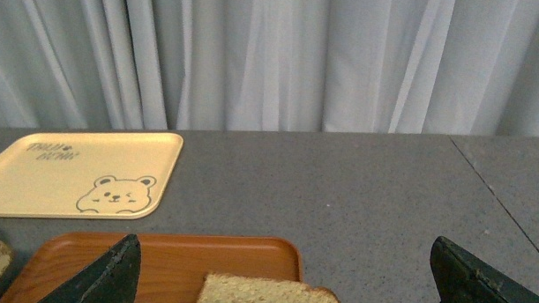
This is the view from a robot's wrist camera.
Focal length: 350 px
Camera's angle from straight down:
60°
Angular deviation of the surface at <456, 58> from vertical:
3°
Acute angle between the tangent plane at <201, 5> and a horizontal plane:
84°
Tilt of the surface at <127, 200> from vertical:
89°
